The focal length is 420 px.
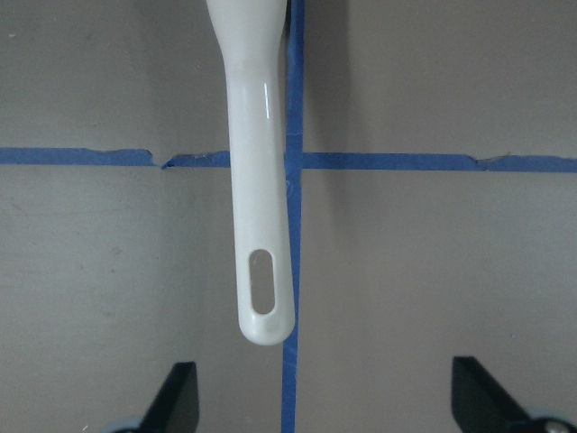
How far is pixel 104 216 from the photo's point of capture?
25.7 cm

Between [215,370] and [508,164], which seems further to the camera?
[215,370]

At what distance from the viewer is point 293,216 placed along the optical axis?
0.257m

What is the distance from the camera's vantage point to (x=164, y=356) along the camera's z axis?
284mm

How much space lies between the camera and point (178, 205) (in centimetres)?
25.5

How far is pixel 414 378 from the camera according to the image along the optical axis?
0.289m

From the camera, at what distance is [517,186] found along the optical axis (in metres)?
0.252

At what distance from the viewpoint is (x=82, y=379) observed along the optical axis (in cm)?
29.0

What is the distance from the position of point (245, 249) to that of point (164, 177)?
0.101m

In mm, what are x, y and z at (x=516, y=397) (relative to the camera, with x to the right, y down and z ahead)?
(159, 126, 293)

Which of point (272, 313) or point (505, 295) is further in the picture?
point (505, 295)

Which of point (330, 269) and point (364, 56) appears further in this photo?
point (330, 269)

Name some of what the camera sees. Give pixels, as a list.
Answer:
- brush handle (261,271)

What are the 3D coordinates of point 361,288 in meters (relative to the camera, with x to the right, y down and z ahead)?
(0.046, 0.045, 0.270)

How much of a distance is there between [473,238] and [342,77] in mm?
128

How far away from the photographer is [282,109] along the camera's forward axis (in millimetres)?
239

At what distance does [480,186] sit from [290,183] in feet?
0.376

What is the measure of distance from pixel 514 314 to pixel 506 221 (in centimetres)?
6.6
